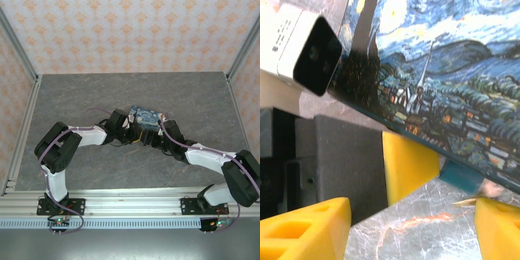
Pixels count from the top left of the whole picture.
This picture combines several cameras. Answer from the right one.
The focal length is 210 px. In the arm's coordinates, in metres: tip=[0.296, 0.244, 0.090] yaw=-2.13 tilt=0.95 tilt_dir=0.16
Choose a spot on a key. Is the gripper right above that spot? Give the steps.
Key: at (467, 202)
Going straight down, the gripper lands at: (484, 194)
Offset right in the image ≈ -0.014 m
Offset up in the image ≈ -0.006 m
Image right, in the arm's axes = (cos(yaw), sin(yaw)) = (cos(-2.13), sin(-2.13)) = (-0.531, -0.848)
Image up, in the arm's axes = (-sin(yaw), cos(yaw)) = (0.848, -0.531)
Move = offset right * image right + offset up * image up = -0.014 * (-0.531, -0.848) + (-0.006) * (0.848, -0.531) = (0.002, 0.015) m
New position = tip + move = (0.296, 0.244) + (0.002, 0.015) = (0.298, 0.259) m
Length of the move = sqrt(0.002^2 + 0.015^2) = 0.015 m
Lined up (within 0.02 m)? 0.015 < 0.02, so yes
